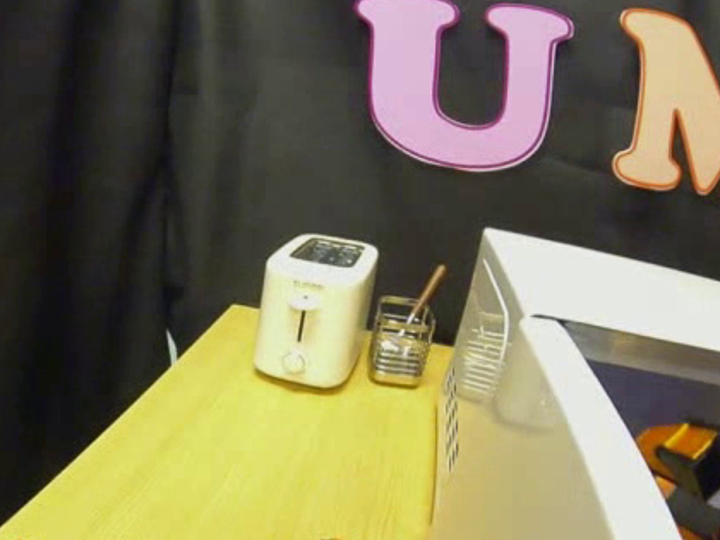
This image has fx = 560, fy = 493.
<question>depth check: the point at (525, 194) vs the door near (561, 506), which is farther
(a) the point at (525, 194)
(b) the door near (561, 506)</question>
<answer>(a) the point at (525, 194)</answer>
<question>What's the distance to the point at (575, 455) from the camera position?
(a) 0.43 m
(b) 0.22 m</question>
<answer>(b) 0.22 m</answer>
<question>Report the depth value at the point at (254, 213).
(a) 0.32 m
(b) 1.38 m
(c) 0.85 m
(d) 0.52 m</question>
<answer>(c) 0.85 m</answer>
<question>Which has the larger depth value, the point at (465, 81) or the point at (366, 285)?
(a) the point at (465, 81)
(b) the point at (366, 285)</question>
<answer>(a) the point at (465, 81)</answer>
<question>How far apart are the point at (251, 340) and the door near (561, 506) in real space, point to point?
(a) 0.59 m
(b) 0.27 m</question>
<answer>(a) 0.59 m</answer>
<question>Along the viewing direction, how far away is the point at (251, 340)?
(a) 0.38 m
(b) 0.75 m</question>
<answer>(b) 0.75 m</answer>
